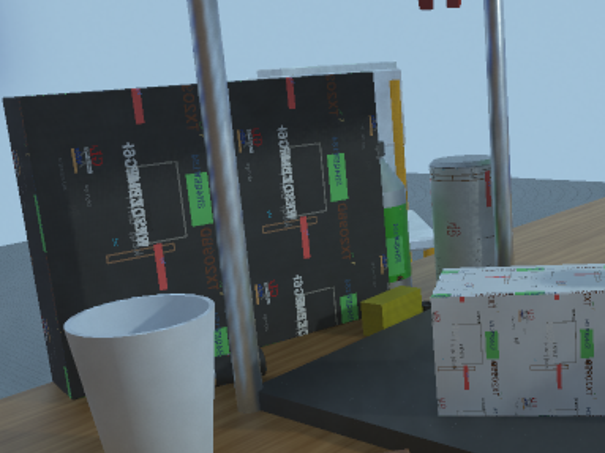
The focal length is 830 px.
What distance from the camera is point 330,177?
0.69 metres

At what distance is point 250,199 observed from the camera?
65.2 cm

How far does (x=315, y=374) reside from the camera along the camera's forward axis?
1.837ft

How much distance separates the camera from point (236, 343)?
535mm

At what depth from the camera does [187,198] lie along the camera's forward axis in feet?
2.06

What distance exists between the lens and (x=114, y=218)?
602 mm

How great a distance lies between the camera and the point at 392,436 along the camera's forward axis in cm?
46.2
